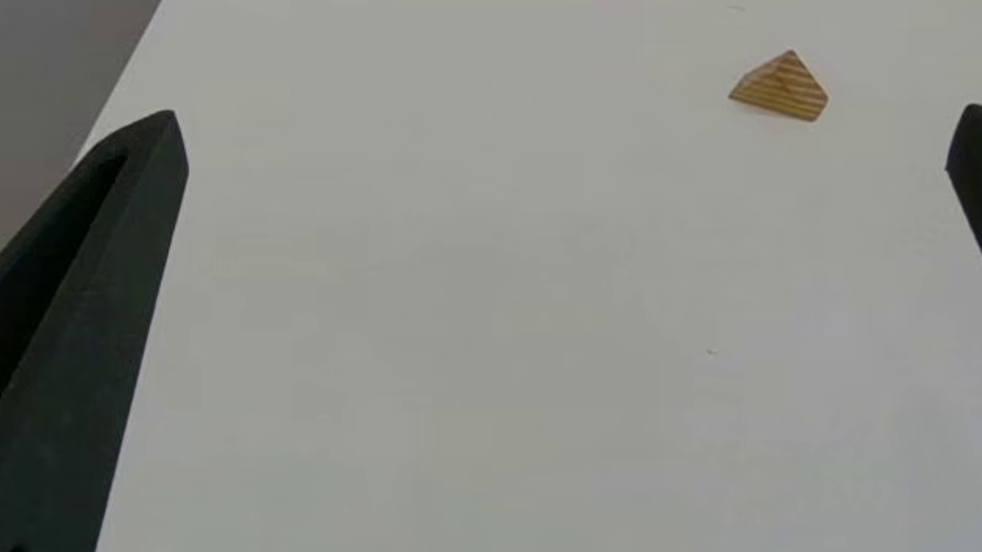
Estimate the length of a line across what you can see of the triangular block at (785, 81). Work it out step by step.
True size: about 4.2 cm
Opposite edges: (750, 71), (827, 93)
Size in the image = sqrt((827 - 750)^2 + (93 - 71)^2) = 80 px
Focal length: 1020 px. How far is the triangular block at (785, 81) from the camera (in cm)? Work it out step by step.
Distance = focal length * true size / size in the image = 1020 * 4.2 / 80 = 53.5 cm
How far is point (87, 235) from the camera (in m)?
0.096
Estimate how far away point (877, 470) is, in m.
0.369
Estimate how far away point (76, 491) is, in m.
0.085
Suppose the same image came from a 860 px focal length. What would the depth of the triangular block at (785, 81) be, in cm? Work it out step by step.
Distance = focal length * true size / size in the image = 860 * 4.2 / 80 = 45.1 cm
